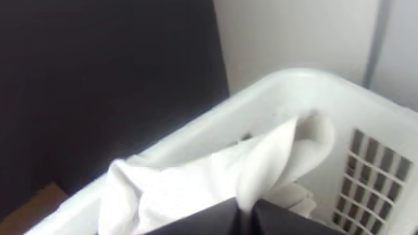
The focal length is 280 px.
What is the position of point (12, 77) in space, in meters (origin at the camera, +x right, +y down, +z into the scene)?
(-0.417, -0.087, 0.477)

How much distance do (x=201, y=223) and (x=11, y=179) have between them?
681 mm

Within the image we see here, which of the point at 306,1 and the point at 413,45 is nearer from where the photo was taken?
the point at 413,45

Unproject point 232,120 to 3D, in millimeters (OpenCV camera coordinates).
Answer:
(26, 3, 297)

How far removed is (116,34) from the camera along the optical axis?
2.017ft

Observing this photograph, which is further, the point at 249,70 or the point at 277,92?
the point at 249,70

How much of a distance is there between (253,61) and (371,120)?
0.633 meters

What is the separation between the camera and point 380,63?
436 millimetres

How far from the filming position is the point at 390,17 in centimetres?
37.2

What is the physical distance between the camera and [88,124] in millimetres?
648

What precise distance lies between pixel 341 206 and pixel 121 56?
569mm

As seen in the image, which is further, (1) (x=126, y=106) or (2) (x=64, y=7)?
(1) (x=126, y=106)

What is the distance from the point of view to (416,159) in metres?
0.223

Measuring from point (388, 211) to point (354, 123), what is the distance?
0.126 meters

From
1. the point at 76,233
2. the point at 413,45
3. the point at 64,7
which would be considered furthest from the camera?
the point at 64,7

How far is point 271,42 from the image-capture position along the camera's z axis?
74.0 cm

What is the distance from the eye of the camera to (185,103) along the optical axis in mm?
843

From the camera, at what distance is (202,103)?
0.890 meters

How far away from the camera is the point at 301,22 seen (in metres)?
0.588

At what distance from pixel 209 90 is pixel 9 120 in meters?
0.599

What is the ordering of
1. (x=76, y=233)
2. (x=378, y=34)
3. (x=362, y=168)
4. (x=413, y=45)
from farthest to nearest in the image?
1. (x=378, y=34)
2. (x=413, y=45)
3. (x=362, y=168)
4. (x=76, y=233)

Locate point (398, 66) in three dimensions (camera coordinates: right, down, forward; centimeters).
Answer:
(32.6, -9.6, 39.8)

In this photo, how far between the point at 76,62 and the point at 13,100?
16.9 cm
